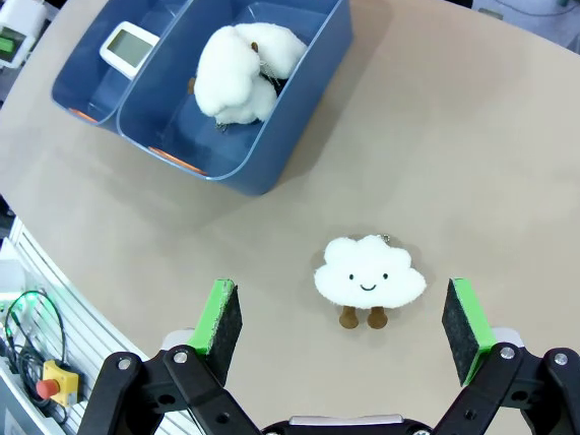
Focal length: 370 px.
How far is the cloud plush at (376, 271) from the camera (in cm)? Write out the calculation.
Real size ≈ 8.6 cm
Opposite edges: (331, 302), (406, 251)
Apparent size = √((406 - 331)² + (302 - 251)²) = 91 px
Distance from the camera = focal length × real size / apparent size = 370 × 8.6 / 91 = 35.0 cm
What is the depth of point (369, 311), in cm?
36.5
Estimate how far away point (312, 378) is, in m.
0.360
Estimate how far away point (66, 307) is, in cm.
62.0
